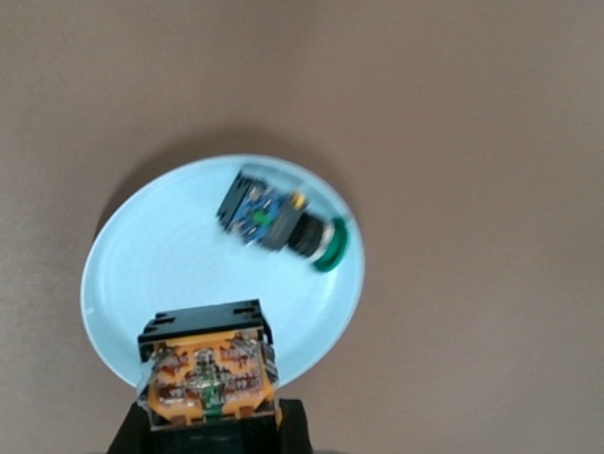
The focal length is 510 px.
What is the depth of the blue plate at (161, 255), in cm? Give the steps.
Actual size ~ 18.0 cm
Edges: (85, 270), (363, 270)
Apparent size = 363 - 85 = 278 px
Depth = focal length * actual size / apparent size = 510 * 18.0 / 278 = 33.0 cm
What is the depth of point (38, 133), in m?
0.279
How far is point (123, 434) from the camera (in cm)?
13.8
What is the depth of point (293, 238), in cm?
31.1
